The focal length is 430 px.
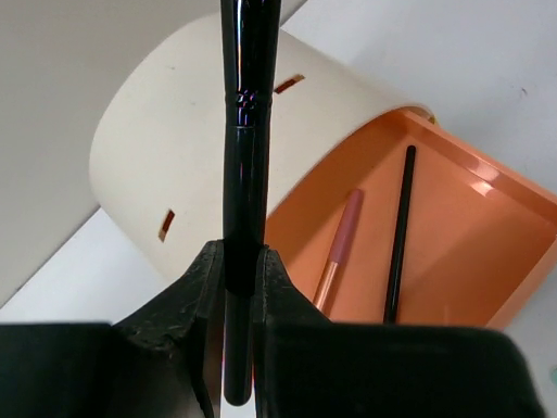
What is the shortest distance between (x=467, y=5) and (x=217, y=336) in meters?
0.52

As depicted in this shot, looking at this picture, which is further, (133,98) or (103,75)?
(103,75)

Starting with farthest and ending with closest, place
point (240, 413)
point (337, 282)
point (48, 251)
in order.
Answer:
point (48, 251) → point (240, 413) → point (337, 282)

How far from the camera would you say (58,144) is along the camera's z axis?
19.55 inches

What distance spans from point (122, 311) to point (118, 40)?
1.086 ft

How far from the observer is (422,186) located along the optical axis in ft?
0.89

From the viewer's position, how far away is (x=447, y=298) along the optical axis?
250 millimetres

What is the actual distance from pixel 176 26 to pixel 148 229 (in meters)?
0.31

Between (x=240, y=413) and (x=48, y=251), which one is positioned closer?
(x=240, y=413)

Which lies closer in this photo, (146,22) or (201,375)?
(201,375)

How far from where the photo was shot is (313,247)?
0.28 meters

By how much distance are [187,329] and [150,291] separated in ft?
1.62

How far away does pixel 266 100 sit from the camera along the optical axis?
126 millimetres

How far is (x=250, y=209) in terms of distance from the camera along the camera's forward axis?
5.29 inches

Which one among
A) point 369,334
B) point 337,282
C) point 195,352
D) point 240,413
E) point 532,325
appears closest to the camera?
point 369,334

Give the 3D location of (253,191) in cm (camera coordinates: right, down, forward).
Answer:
(-0.8, -0.5, 13.3)

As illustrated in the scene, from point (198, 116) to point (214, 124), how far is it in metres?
0.01

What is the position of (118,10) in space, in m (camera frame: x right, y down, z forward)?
(-0.166, -0.207, 0.434)

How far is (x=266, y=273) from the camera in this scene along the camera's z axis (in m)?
0.12

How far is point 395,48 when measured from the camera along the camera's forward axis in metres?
0.51

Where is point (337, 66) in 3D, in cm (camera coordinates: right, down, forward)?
(3.8, -9.3, 28.1)

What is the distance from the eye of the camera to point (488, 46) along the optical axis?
0.47 m
